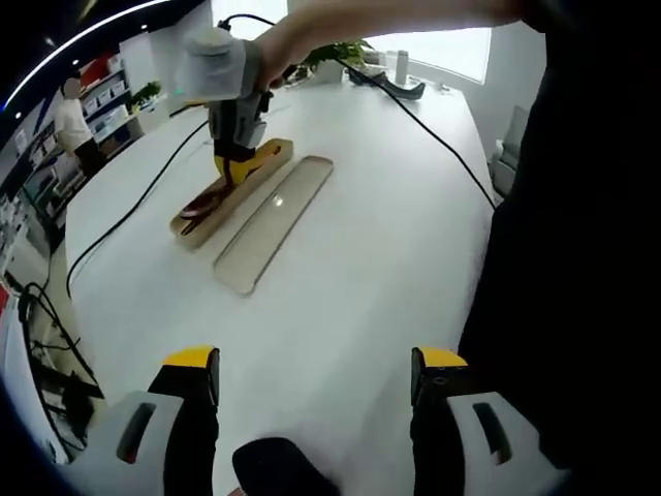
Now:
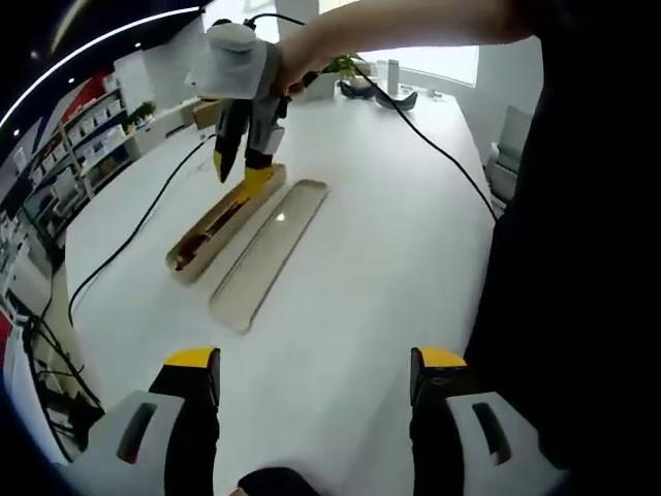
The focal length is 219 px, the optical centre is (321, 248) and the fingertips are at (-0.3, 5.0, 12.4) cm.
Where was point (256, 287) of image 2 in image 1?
[261, 252]
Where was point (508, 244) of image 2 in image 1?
[505, 236]
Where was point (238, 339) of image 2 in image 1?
[241, 301]
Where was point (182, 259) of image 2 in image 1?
[186, 226]
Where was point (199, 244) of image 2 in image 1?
[204, 212]
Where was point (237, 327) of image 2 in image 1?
[240, 290]
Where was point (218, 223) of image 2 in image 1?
[221, 195]
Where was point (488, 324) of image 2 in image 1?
[483, 316]
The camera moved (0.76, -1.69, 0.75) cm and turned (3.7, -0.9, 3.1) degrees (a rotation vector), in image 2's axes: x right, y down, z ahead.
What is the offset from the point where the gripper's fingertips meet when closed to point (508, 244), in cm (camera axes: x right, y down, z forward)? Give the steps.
In image 1: (505, 236)
Lens distortion: too large to triangulate
Depth ~ 19.6 cm
Right of the camera ~ 23.1 cm
Down from the camera ~ -0.6 cm
From the fingertips = (right, down, depth) - fingertips = (23.1, -0.6, 19.6) - (-0.3, 5.0, 12.4) = (23.4, -5.6, 7.2) cm
Is that point where the fingertips would close? no
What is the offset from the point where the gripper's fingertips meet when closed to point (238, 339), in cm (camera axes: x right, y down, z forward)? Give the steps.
In image 1: (241, 301)
Lens distortion: too large to triangulate
Depth ~ 18.8 cm
Right of the camera ~ -8.1 cm
Down from the camera ~ 8.7 cm
From the fingertips = (right, down, depth) - fingertips = (-8.1, 8.7, 18.8) - (-0.3, 5.0, 12.4) = (-7.8, 3.7, 6.4) cm
Is that point where the fingertips would close? no
